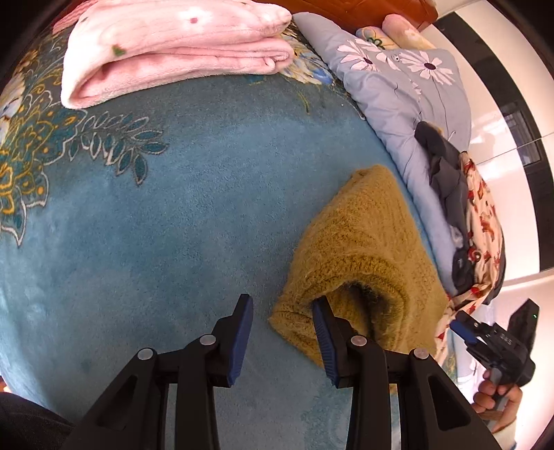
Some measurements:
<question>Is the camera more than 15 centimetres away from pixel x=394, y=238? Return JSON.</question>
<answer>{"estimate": true}</answer>
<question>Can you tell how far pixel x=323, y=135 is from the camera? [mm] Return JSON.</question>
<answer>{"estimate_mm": 263}</answer>
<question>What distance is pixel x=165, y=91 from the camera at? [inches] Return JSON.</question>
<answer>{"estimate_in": 6.2}</answer>
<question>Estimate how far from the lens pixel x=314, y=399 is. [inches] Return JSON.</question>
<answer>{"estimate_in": 6.6}</answer>
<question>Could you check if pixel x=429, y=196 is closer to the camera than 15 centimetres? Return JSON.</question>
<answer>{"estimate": false}</answer>
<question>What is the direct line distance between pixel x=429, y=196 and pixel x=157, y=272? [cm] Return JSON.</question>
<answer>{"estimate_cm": 44.3}</answer>
